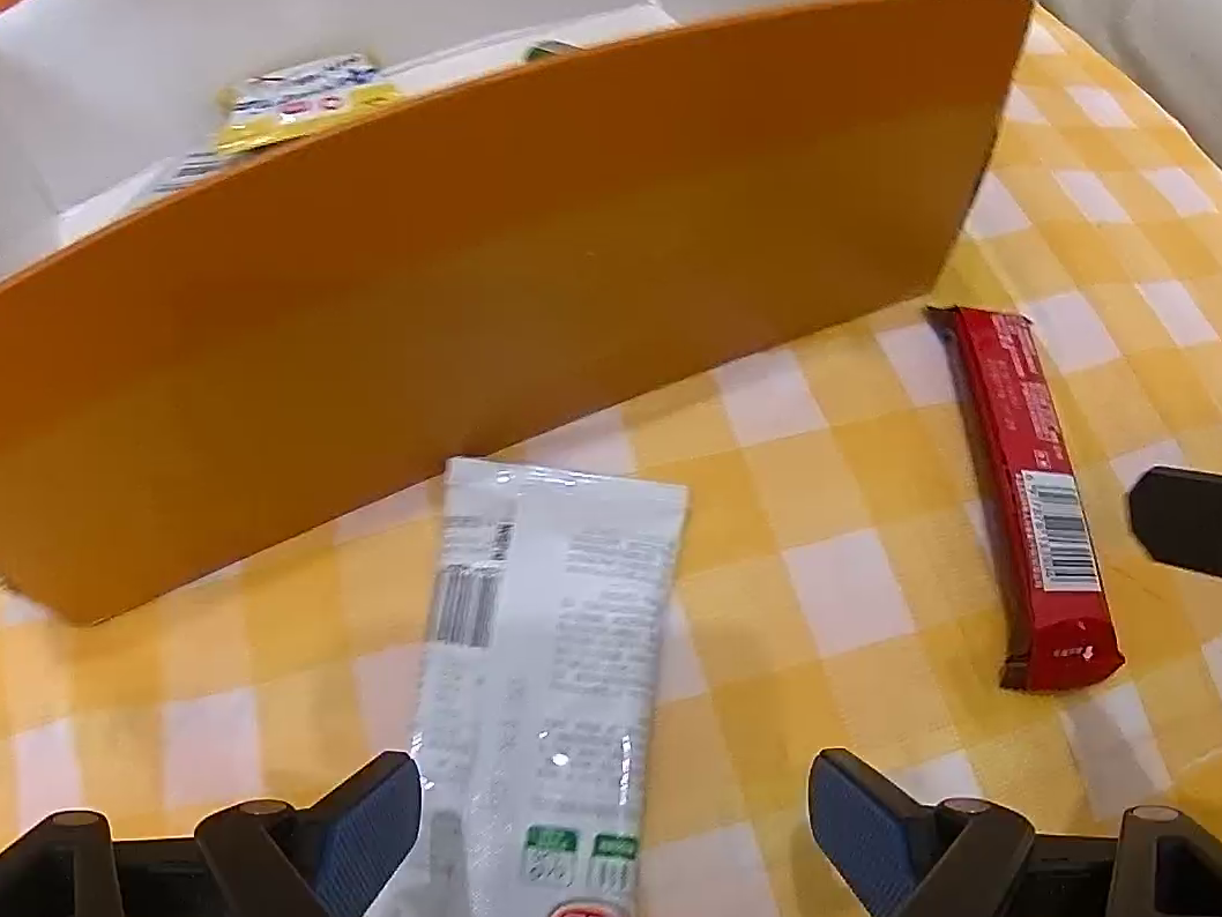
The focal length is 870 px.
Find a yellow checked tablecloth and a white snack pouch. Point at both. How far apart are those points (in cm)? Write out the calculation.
Yellow checked tablecloth: at (840, 484), depth ≈ 22.9 cm
White snack pouch: at (546, 703), depth ≈ 19.5 cm
Offset across the image ≈ 9.3 cm
Depth offset = 22.9 - 19.5 = 3.4 cm
Straight-line distance = sqrt(offset across the image^2 + depth offset^2) = sqrt(9.3^2 + 3.4^2) = 9.9 cm
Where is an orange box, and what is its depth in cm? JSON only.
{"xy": [425, 299], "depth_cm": 17.5}
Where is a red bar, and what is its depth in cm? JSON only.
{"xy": [1030, 496], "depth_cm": 20.8}
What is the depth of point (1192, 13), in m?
0.41
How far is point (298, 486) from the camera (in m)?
0.21
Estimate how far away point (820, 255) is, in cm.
21.9
